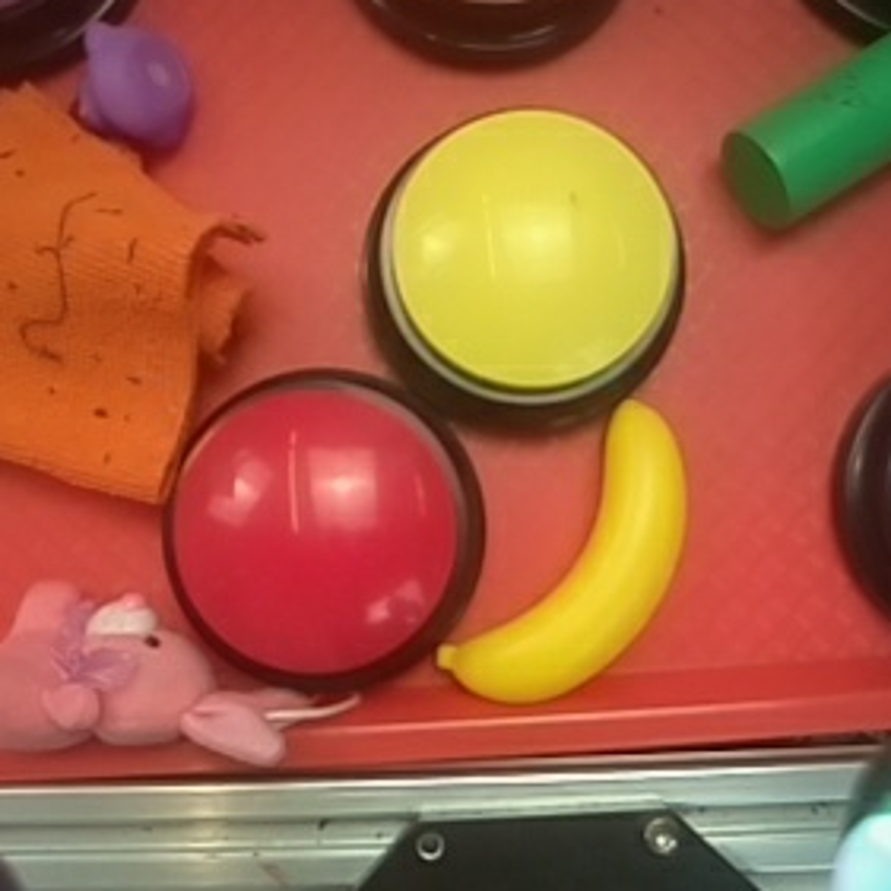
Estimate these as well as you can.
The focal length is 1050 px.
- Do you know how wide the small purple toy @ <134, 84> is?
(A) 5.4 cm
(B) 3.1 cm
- B
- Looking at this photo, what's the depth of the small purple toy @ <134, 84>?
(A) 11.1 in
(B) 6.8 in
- A
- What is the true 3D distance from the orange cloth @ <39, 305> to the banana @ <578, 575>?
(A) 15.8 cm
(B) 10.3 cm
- A
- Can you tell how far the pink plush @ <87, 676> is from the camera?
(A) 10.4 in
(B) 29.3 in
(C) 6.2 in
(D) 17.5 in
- A
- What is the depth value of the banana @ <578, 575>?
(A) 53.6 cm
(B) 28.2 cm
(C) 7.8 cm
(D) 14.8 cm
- B
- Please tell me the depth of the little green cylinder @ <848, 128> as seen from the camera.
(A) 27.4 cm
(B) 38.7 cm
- A
